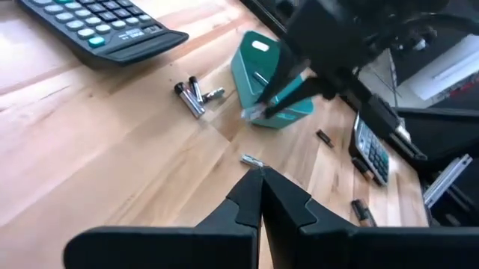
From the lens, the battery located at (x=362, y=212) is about 0.385 metres away.
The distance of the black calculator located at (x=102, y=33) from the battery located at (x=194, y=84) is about 0.117 metres.
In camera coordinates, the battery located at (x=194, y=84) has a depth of 0.326 metres.
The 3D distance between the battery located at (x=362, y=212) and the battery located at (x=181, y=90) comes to 0.333 metres.
